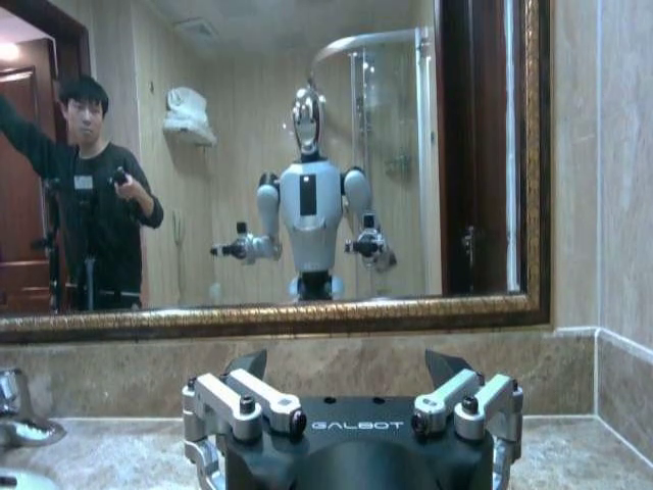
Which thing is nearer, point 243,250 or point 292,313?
point 292,313

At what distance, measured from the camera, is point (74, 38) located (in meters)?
1.242

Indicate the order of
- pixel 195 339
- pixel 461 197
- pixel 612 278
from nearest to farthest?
pixel 612 278, pixel 195 339, pixel 461 197

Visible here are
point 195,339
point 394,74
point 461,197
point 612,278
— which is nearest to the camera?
point 612,278

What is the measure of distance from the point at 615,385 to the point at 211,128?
176.7 cm

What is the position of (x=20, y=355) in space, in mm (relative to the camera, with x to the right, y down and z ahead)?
(-690, 174, 740)

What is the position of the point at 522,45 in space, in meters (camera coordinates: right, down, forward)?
(0.328, -0.261, 0.551)

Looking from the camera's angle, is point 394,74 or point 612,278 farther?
point 394,74

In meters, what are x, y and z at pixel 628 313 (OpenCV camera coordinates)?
(0.463, 0.071, 0.506)

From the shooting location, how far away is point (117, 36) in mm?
1308

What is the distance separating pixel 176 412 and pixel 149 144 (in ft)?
3.303

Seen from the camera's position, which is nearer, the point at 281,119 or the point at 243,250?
the point at 243,250

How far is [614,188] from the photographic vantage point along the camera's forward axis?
0.513 metres

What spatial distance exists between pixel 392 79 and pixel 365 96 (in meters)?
0.125

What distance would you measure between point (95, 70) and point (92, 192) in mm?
465

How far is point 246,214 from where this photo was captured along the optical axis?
1.769m

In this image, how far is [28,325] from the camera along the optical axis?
721 millimetres

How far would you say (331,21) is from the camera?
5.188 feet

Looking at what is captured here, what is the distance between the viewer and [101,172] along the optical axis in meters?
1.126

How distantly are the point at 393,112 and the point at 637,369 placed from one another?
1.133 metres

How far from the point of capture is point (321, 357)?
66.9 cm

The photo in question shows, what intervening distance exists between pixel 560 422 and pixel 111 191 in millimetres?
1337

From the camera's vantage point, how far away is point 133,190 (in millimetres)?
1111
